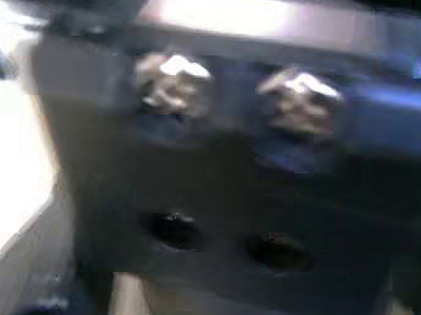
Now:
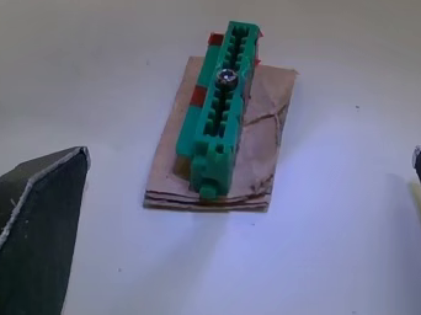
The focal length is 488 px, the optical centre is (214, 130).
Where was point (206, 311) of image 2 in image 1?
out of view
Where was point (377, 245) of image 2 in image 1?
out of view
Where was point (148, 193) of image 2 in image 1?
out of view
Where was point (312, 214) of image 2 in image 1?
out of view
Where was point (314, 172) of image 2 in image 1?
out of view
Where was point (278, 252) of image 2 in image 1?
out of view
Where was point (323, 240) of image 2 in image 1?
out of view
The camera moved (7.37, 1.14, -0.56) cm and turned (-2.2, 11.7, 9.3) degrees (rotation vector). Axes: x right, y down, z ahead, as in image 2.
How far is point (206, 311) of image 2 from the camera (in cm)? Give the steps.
Match in image 1: out of view, so can't triangulate
Depth by eye ≈ 8.5 cm
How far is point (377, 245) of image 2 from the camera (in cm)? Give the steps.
Match in image 1: out of view, so can't triangulate
Depth by eye ≈ 9.5 cm
